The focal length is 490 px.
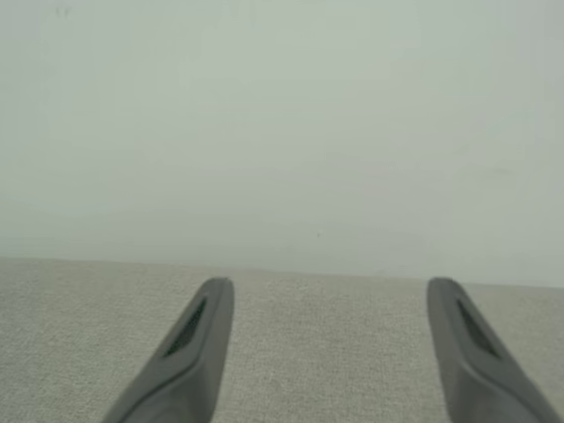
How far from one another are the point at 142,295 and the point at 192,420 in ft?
1.303

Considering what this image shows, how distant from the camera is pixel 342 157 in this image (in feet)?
2.069

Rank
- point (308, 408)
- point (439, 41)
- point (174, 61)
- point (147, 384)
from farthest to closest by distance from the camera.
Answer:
point (174, 61) > point (439, 41) > point (308, 408) > point (147, 384)

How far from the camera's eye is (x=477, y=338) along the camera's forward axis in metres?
0.085

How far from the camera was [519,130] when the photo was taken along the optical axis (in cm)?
58.1

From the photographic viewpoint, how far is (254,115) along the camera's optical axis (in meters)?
0.632

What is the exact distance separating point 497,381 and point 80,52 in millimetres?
675

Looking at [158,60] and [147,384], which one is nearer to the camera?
[147,384]

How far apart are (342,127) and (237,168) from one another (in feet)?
0.489

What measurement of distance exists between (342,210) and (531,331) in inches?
12.30

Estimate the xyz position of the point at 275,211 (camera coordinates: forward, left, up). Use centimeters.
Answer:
(67.3, 0.9, 0.0)

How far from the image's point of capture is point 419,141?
0.607m

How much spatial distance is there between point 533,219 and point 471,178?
0.102 m

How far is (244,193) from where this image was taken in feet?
2.201

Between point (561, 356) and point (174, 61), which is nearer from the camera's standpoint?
point (561, 356)

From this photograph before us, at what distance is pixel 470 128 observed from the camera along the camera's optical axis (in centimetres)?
59.2

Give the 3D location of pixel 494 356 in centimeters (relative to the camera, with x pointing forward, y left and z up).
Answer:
(8.0, -3.7, -2.5)

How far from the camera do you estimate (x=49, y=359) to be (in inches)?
14.42

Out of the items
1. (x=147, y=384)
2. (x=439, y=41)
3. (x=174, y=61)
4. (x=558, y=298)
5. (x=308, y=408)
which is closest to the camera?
(x=147, y=384)

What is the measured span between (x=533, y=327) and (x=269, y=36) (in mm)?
431

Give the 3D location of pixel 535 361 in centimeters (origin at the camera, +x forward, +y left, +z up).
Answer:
(35.1, -19.6, -11.6)

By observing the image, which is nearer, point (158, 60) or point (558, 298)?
point (558, 298)

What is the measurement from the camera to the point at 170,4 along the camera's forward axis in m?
0.603
